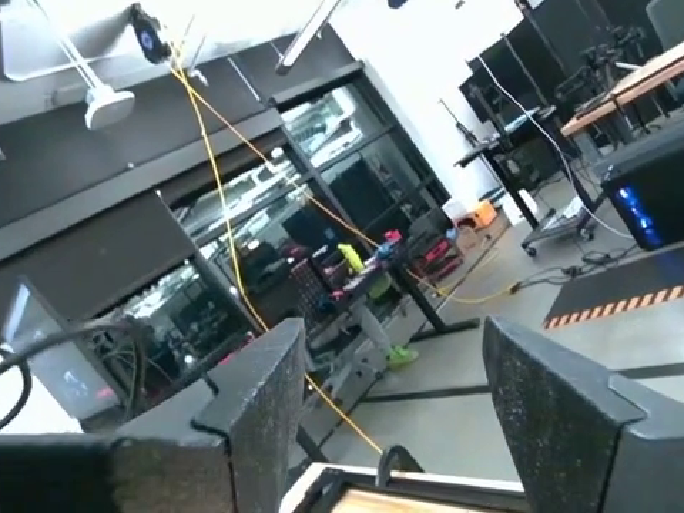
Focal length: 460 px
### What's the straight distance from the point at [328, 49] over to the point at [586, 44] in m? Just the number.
2.82

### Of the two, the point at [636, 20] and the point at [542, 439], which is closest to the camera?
point at [542, 439]

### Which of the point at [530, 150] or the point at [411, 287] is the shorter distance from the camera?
point at [411, 287]

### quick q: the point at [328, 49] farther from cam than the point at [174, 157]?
Yes.

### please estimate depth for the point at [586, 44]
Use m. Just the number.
3.61

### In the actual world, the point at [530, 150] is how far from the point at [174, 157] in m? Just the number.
3.36

